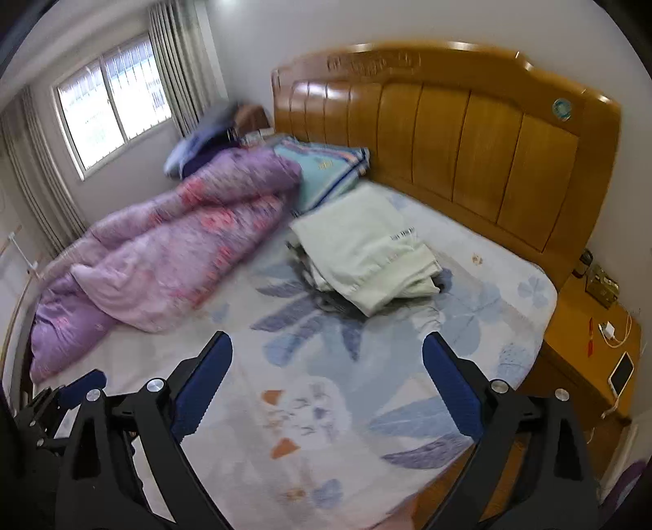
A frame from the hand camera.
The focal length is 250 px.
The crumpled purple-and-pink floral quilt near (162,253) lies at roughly 75 cm from the camera.
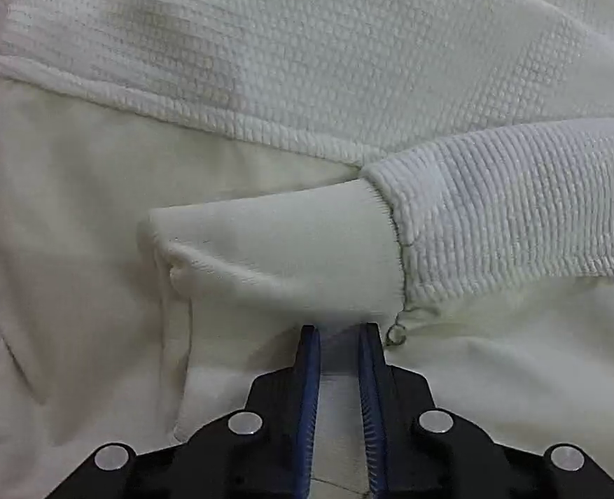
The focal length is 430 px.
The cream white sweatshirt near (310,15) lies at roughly 12 cm from the camera.
